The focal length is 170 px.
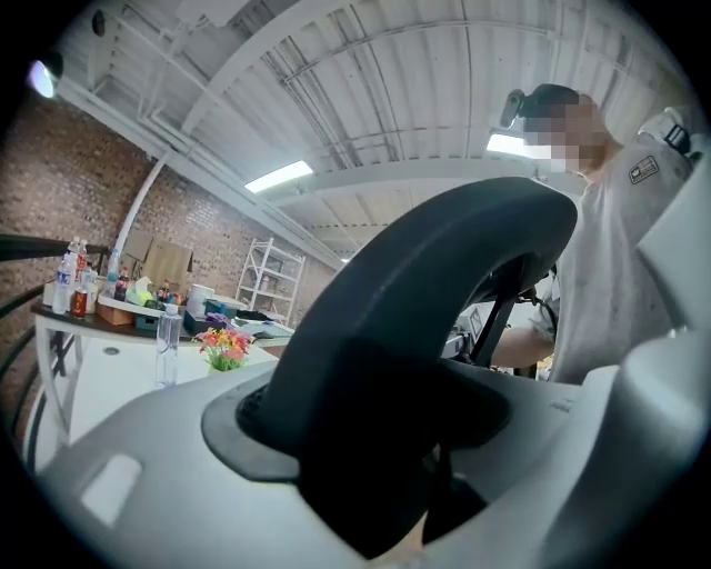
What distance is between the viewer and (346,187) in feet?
7.098

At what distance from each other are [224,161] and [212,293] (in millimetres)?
2698

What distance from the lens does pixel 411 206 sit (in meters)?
2.729

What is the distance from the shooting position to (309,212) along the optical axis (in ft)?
11.759

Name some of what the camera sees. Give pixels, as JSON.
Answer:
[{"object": "grey shell", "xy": [146, 445]}, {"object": "dark armrest", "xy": [422, 311]}]

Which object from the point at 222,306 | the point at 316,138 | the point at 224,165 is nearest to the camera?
the point at 222,306

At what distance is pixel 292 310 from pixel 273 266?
1.400 metres

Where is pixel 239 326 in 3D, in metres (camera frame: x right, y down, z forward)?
(-0.893, 0.346, 1.097)

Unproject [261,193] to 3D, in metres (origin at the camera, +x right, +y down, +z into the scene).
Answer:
(-1.849, -1.676, 2.776)

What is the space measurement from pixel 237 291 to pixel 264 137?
269.5 cm

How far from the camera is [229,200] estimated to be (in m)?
2.429

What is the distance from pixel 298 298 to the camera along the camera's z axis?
14.872 feet

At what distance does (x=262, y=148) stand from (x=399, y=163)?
1.972 meters

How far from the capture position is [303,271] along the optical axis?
15.146ft

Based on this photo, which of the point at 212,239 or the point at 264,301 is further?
the point at 264,301

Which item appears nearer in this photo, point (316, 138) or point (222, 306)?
point (222, 306)

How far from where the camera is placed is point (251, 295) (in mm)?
3130

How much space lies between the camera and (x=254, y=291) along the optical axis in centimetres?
264.4
